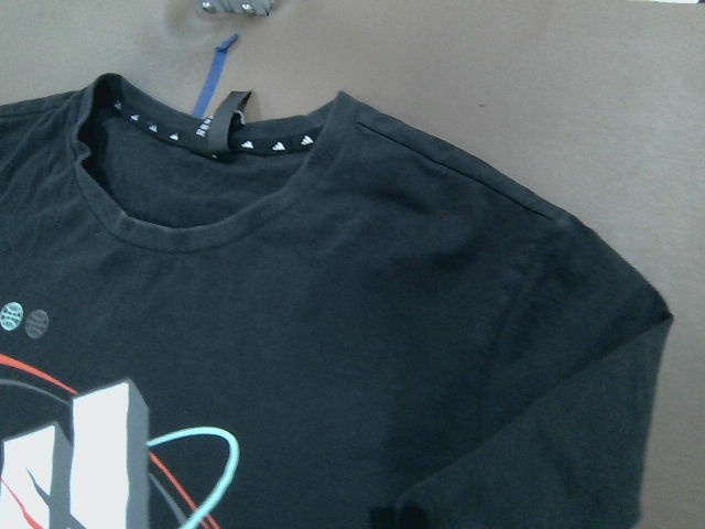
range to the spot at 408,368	25 cm
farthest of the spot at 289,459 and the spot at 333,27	the spot at 333,27
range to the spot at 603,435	22 cm
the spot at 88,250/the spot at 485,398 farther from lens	the spot at 88,250
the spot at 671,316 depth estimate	23 cm
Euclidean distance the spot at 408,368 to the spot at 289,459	7 cm
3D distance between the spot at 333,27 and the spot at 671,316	27 cm
